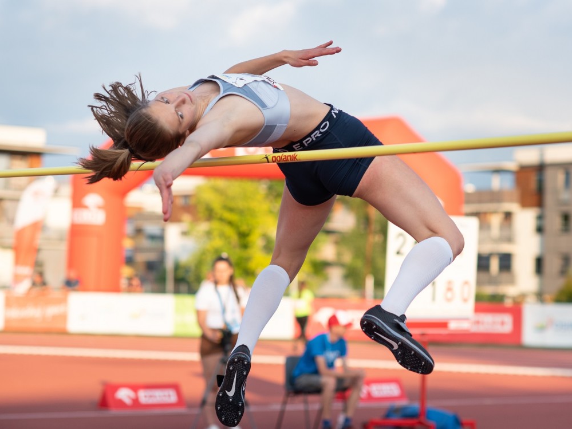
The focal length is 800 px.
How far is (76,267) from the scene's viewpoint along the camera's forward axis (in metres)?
16.3

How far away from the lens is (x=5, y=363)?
13.4 meters

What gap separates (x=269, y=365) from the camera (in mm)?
14430

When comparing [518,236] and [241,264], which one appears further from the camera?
[518,236]

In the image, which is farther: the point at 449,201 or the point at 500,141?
the point at 449,201

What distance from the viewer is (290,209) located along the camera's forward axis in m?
3.28

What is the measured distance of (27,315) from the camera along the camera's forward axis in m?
19.3

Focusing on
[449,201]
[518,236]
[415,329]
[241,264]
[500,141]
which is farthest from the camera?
[518,236]

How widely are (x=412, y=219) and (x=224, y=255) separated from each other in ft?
15.1

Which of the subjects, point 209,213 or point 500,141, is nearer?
point 500,141

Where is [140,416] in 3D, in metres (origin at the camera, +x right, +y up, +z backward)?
(-1.63, -2.26, -8.99)

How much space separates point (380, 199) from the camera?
9.75 feet

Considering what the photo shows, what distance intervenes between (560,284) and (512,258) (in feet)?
15.0

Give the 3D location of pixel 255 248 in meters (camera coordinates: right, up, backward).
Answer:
(-1.36, -1.54, -36.09)

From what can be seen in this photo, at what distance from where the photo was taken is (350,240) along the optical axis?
43.5 metres

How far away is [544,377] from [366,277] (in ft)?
87.3

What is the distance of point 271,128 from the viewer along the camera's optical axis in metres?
2.87

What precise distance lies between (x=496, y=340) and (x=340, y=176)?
697 inches

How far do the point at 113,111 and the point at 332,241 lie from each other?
179 ft

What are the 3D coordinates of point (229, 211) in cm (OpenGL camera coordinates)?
(-253, 13, -3634)

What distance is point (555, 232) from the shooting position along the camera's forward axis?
48787 mm

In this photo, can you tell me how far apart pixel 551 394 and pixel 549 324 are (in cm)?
798

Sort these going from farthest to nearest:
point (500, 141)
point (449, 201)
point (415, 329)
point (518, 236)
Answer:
point (518, 236) > point (449, 201) > point (415, 329) > point (500, 141)
